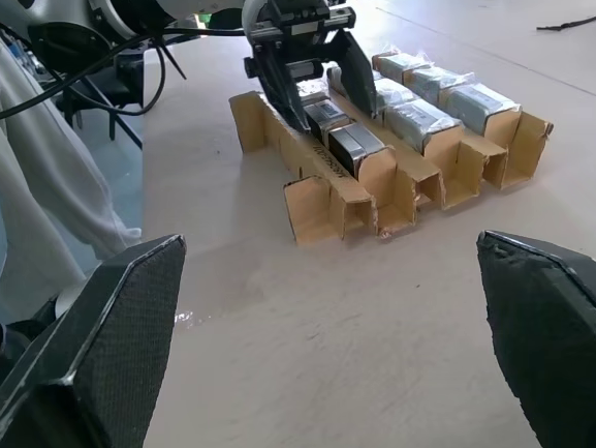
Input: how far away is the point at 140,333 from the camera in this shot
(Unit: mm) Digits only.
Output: 74
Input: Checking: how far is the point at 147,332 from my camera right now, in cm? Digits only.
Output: 8
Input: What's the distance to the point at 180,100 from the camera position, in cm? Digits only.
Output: 47
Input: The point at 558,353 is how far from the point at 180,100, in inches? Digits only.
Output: 18
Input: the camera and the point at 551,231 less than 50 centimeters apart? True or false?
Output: True.
